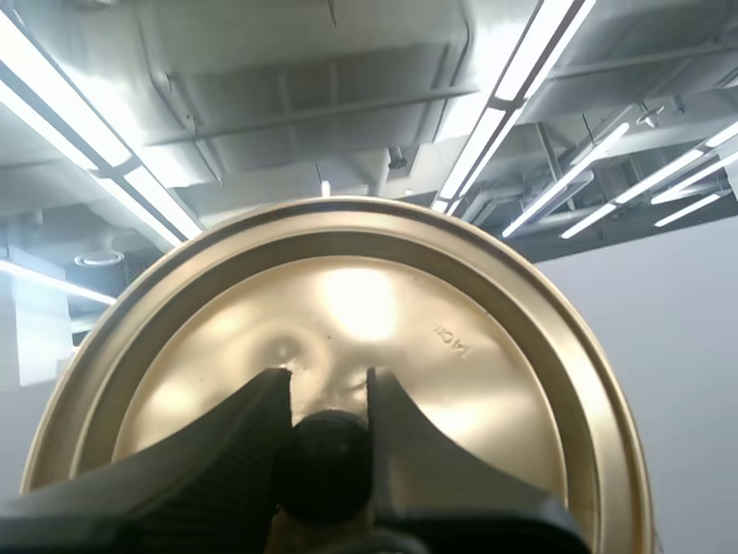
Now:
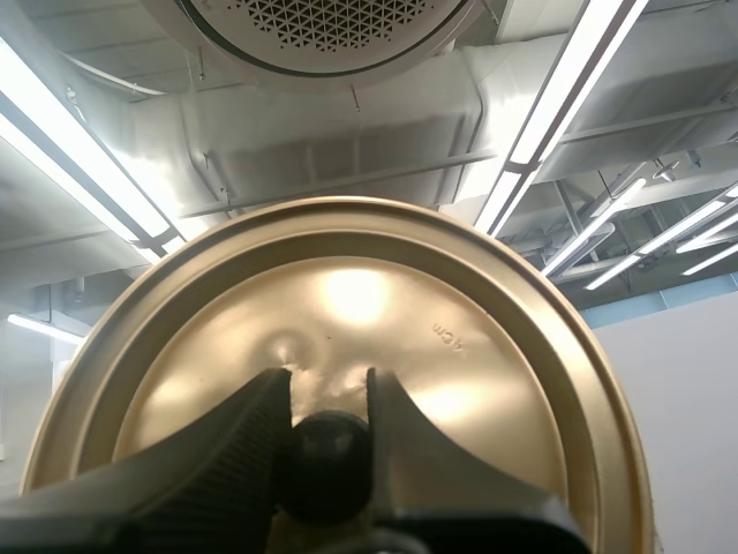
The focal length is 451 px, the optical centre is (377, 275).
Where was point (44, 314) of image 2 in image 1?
[2, 250]
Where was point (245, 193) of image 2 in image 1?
[213, 121]
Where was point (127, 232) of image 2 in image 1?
[85, 160]
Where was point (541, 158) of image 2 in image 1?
[526, 96]
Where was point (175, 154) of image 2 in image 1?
[134, 74]
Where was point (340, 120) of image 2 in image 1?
[316, 43]
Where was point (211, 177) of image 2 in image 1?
[176, 102]
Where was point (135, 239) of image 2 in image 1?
[94, 168]
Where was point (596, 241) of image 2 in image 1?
[574, 189]
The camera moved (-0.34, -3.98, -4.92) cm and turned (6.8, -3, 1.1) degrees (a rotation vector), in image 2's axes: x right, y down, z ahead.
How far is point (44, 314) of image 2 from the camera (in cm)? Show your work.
Match in image 1: (2, 250)
Lens distortion: small
With the camera's turn undone = (2, 250) rotated by (-6.8, 3, -1.1) degrees = (40, 310)
Shift in x = 40 - 44 = -4 px, too small to triangulate
Estimated depth: about 322.0 cm
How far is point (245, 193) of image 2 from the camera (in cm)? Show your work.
Match in image 1: (213, 121)
Lens distortion: small
With the camera's turn undone = (213, 121) rotated by (-6.8, 3, -1.1) degrees = (242, 184)
Shift in y = 184 - 193 = -9 px, too small to triangulate
Estimated depth: about 229.2 cm
